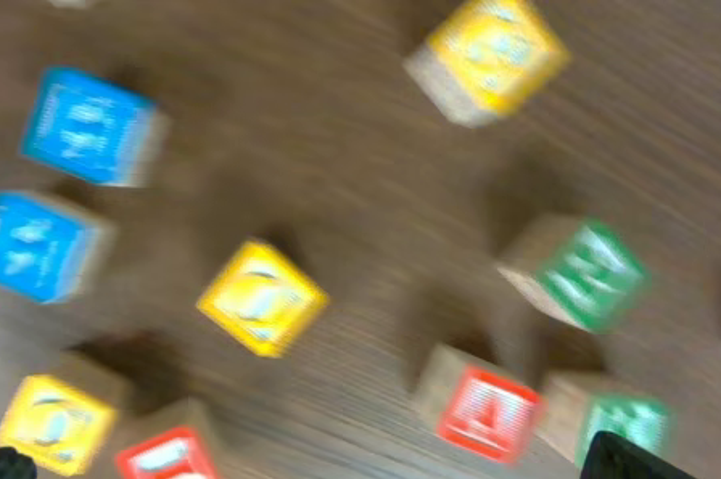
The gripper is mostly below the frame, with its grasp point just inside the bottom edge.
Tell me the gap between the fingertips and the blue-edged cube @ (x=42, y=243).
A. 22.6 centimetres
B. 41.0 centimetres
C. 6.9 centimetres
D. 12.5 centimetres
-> D. 12.5 centimetres
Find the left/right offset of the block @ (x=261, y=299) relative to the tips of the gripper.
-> left 1.0 centimetres
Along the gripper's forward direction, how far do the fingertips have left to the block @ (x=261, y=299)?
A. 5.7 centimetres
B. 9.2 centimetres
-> B. 9.2 centimetres
